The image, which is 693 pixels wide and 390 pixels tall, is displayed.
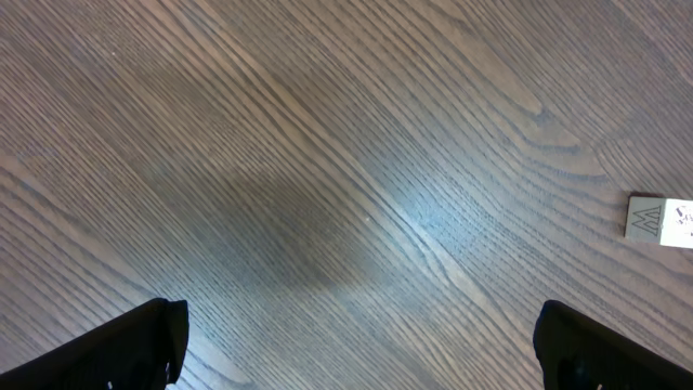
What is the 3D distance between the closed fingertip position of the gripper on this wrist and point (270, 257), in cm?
15.7

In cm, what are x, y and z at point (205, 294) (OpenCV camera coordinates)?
(-9.8, 6.7, 24.1)

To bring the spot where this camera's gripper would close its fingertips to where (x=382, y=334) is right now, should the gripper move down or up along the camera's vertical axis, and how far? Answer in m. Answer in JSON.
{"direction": "down", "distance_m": 0.064}

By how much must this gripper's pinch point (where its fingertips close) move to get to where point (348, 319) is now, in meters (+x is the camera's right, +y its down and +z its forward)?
(0.001, 0.053, 0.152)

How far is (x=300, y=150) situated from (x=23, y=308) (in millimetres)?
215

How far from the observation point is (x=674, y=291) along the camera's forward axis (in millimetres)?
262

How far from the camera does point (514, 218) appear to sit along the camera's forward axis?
25.3cm

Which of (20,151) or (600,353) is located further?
(20,151)

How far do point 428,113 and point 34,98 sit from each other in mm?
265

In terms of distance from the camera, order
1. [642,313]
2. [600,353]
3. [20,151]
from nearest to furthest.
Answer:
[600,353]
[20,151]
[642,313]

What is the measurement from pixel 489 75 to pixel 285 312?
0.725 ft

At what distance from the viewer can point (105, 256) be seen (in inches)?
9.32

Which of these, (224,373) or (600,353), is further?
(224,373)

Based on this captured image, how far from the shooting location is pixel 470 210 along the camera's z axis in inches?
9.86

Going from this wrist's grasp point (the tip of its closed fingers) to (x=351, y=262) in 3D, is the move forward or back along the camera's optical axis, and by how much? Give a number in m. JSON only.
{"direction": "forward", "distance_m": 0.151}

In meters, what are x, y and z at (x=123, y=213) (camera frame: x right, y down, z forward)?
(-0.151, 0.012, 0.236)

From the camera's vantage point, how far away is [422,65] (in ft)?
0.808

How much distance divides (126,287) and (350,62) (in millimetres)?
218

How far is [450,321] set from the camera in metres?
0.251

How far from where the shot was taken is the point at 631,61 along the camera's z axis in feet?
0.834

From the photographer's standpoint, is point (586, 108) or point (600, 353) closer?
point (600, 353)

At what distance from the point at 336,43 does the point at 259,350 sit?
22.0 cm

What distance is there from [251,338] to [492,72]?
25.3 cm

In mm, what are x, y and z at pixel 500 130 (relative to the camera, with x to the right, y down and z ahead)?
(109, -47, 250)

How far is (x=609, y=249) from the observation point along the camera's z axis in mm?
258

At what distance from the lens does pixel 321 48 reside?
242mm

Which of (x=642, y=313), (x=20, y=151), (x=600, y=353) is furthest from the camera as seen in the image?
(x=642, y=313)
